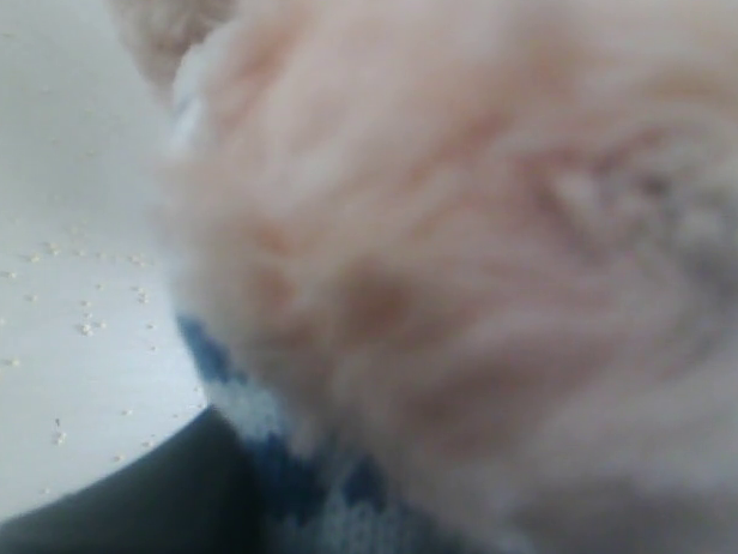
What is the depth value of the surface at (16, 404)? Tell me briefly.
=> It's roughly 179 millimetres from the lens.
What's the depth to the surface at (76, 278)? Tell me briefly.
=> 199 millimetres or so.
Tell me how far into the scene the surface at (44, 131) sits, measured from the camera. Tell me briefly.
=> It's roughly 196 millimetres from the lens.
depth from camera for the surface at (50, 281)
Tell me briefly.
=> 192 millimetres.
